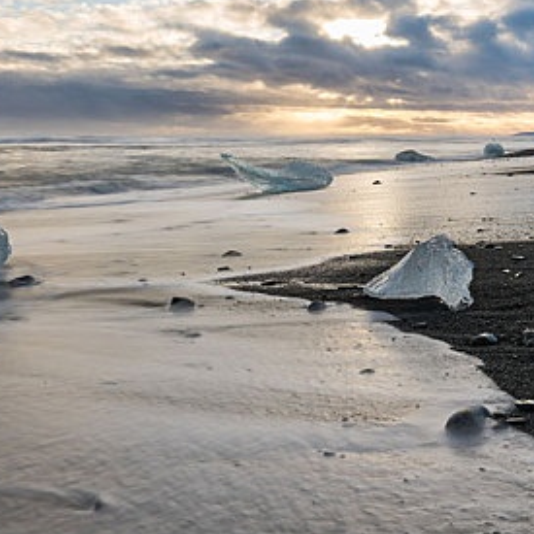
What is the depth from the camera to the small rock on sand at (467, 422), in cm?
183.8
